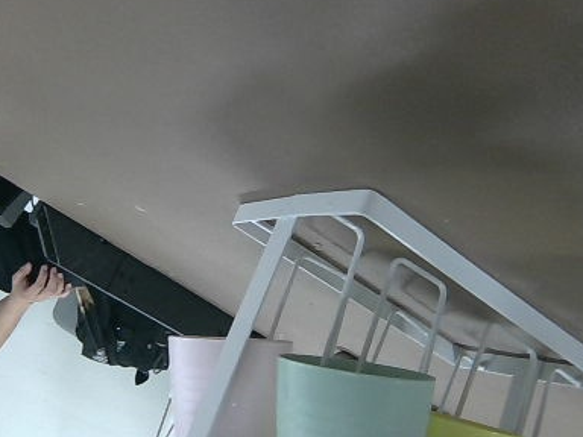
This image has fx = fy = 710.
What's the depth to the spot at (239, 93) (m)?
0.313 m
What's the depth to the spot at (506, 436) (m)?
0.355 m
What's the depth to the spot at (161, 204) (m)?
0.529 m
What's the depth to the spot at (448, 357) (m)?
0.551 m
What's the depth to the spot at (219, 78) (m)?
0.306 m
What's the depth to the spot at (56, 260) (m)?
0.717 m
